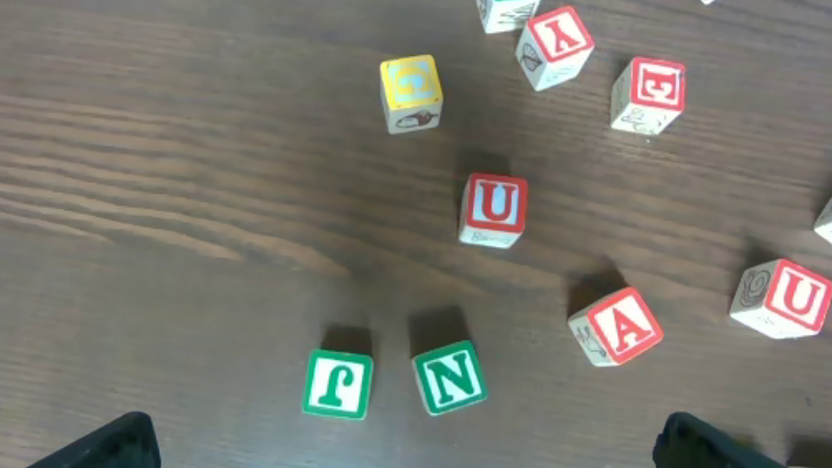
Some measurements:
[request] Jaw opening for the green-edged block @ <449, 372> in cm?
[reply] 3 cm.
